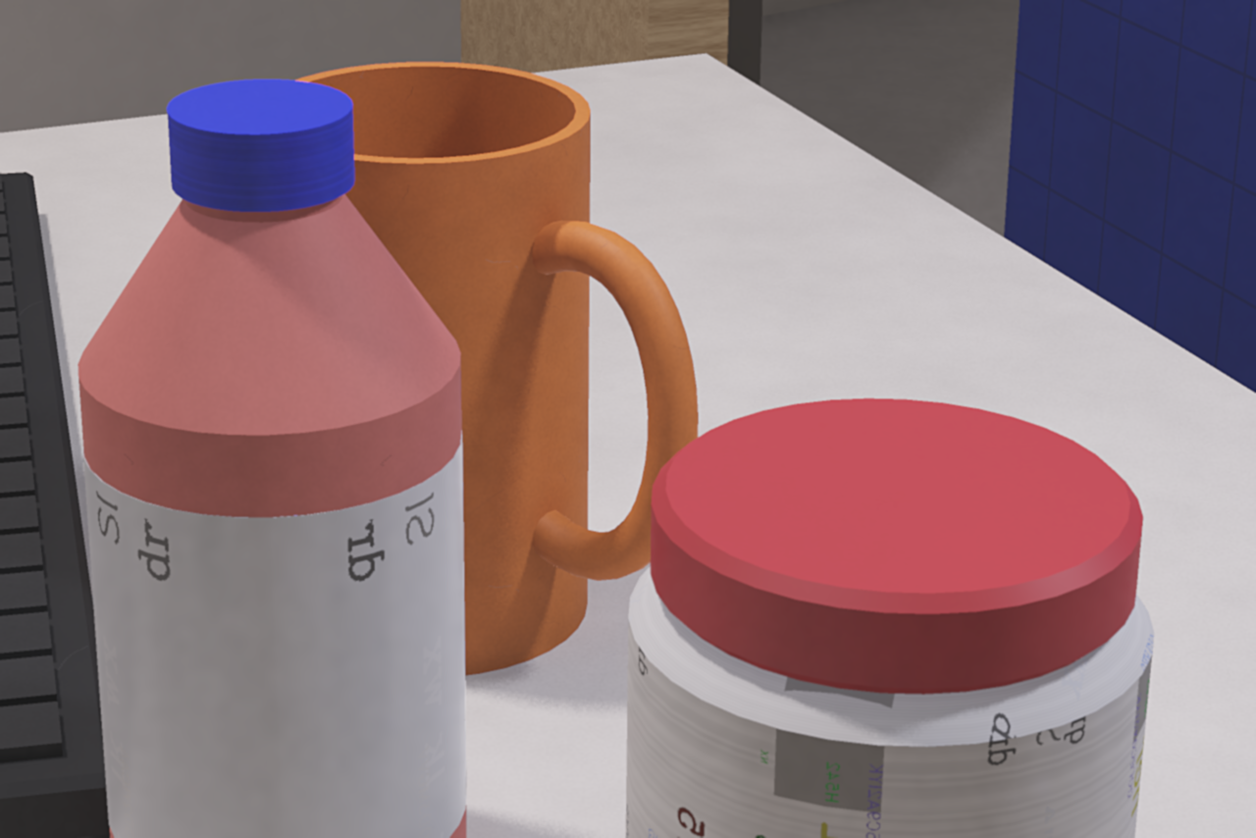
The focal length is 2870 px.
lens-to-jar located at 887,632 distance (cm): 37
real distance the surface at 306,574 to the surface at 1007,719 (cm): 13
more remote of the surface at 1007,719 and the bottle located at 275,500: bottle located at 275,500
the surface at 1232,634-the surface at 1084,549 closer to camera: surface at 1084,549
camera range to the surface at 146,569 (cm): 47
